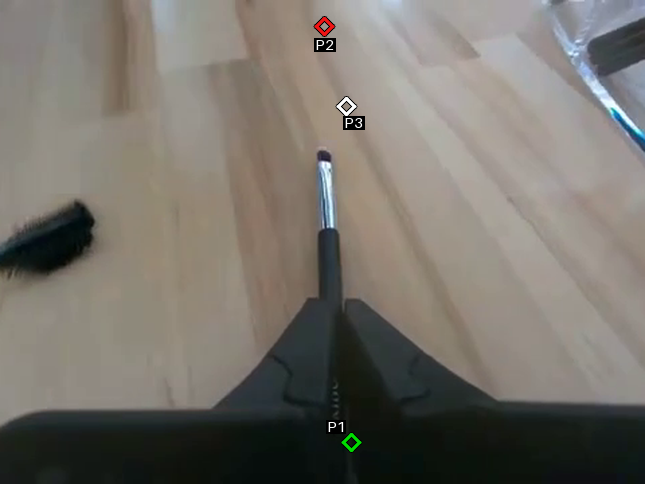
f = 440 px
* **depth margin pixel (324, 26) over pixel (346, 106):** 4 cm
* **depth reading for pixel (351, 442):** 9 cm
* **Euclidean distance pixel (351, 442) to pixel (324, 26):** 19 cm
